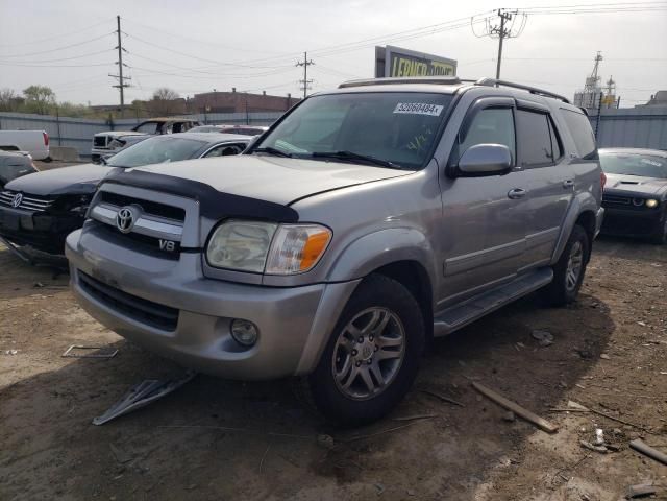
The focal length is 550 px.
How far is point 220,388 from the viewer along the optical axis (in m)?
3.37

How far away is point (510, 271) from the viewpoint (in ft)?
13.5

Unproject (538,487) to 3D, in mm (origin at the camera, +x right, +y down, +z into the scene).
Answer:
(964, 1117, 2568)

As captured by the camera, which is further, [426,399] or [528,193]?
[528,193]

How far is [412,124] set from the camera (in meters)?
3.54

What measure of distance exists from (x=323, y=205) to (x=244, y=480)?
1330mm

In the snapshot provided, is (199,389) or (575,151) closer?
(199,389)

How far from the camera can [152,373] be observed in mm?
3527

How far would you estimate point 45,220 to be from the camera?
5.46m

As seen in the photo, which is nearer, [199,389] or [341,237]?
[341,237]

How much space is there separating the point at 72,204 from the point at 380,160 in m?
3.72

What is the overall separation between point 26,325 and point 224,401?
2094 mm

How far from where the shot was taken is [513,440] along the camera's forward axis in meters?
2.96

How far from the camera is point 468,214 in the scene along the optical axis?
3.43m

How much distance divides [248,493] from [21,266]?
4805 millimetres

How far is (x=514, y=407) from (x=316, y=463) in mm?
1321

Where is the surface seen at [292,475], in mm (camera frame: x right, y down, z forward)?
(-194, 1061, 2576)

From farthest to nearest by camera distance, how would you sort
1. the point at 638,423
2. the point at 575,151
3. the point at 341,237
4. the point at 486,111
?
the point at 575,151 > the point at 486,111 > the point at 638,423 > the point at 341,237

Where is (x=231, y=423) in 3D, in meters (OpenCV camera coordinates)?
(-0.56, 0.95, 3.01)

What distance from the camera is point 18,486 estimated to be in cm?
244

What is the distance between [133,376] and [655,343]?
159 inches

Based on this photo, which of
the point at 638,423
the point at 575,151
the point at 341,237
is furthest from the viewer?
the point at 575,151

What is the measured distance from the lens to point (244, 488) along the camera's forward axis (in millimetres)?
2461
